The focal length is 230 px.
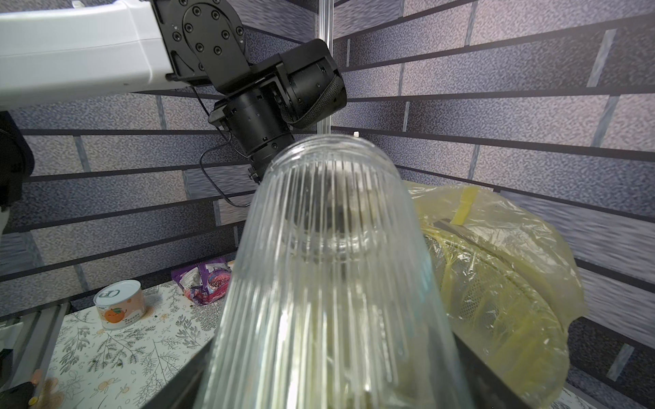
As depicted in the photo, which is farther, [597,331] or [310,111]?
[597,331]

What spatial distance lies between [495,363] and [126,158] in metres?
0.736

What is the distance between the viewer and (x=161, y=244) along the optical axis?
624 mm

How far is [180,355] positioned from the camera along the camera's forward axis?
0.434m

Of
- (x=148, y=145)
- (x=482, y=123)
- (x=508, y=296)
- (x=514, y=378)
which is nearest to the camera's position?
(x=514, y=378)

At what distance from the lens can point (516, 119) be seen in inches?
17.40

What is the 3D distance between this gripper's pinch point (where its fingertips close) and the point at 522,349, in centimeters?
19.0

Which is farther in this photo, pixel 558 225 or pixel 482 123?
pixel 482 123

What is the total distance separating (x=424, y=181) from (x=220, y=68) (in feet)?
1.739

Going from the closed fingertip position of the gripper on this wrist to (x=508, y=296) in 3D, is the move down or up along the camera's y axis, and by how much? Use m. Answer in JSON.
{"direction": "down", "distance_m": 0.027}

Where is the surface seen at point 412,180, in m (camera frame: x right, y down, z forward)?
(0.224, -0.067, 0.627)

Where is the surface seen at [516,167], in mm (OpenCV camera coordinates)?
(369, -71, 455)

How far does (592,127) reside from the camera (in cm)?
37.2

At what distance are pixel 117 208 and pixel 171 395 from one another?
2.198 feet

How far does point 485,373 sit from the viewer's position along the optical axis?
0.226 feet

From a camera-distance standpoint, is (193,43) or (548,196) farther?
(548,196)

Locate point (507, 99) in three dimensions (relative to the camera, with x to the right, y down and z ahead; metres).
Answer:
(0.345, -0.194, 0.447)

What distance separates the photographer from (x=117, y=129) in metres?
0.503

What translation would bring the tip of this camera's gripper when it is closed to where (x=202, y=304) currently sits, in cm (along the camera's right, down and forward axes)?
(-30.9, 16.9, 45.5)

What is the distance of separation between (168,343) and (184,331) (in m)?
0.033

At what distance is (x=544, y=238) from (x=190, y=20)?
37.1 cm

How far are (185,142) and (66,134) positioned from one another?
0.205 metres

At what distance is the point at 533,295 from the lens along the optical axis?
0.196m

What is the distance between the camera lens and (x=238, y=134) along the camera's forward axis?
9.53 inches

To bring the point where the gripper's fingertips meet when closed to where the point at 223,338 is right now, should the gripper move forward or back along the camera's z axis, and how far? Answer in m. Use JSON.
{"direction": "back", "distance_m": 0.026}

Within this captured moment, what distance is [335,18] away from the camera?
724 millimetres

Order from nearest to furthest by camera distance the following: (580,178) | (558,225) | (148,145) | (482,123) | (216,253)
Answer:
(580,178) < (558,225) < (482,123) < (148,145) < (216,253)
